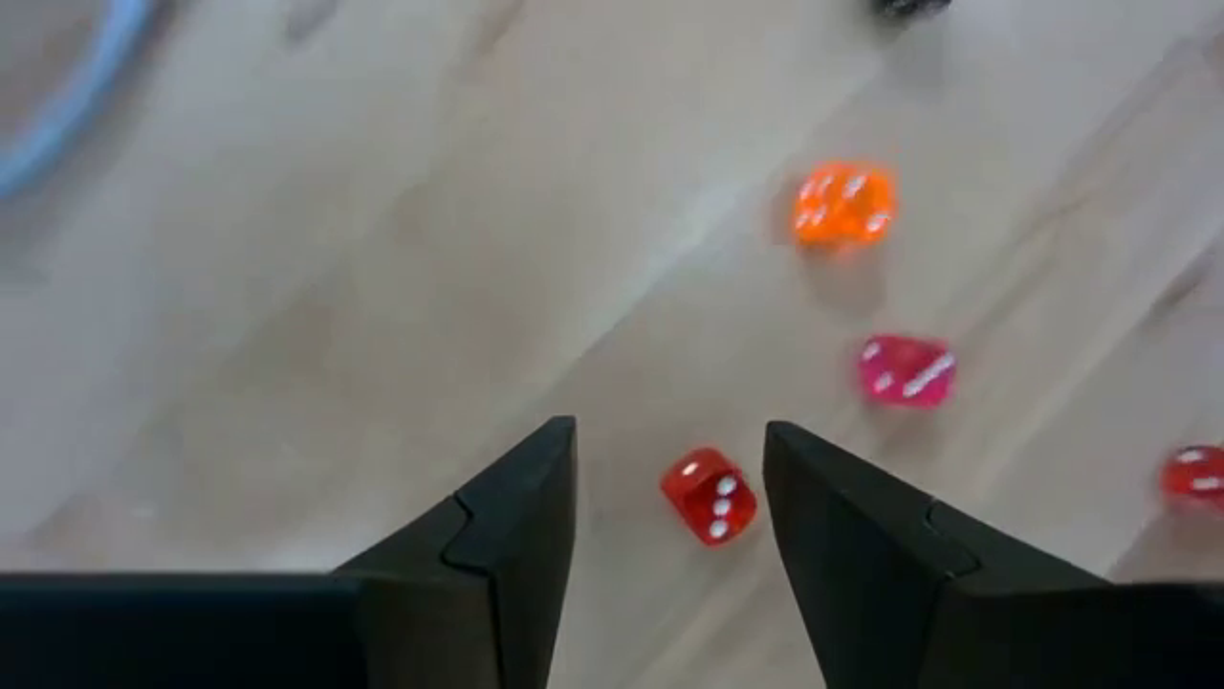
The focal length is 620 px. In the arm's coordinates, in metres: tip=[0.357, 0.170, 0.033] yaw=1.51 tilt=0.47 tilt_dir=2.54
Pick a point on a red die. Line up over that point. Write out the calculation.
Red die: at (708, 496)
Spot straight below the gripper: (644, 446)
Offset right in the picture: about 0.011 m
Offset up in the picture: about -0.009 m
Picture right, in the arm's axes = (cos(yaw), sin(yaw)) = (cos(1.51), sin(1.51)) = (0.061, 0.998)
Picture up, in the arm's axes = (-sin(yaw), cos(yaw)) = (-0.998, 0.061)
Move = offset right * picture right + offset up * picture up = 0.011 * (0.061, 0.998) + (-0.009) * (-0.998, 0.061) = (0.010, 0.010) m
Goal = tip + move = (0.357, 0.170) + (0.010, 0.010) = (0.367, 0.180) m
Distance to move = sqrt(0.010^2 + 0.010^2) = 0.014 m
Lined up already (within 0.02 m)? 0.014 < 0.02, so yes
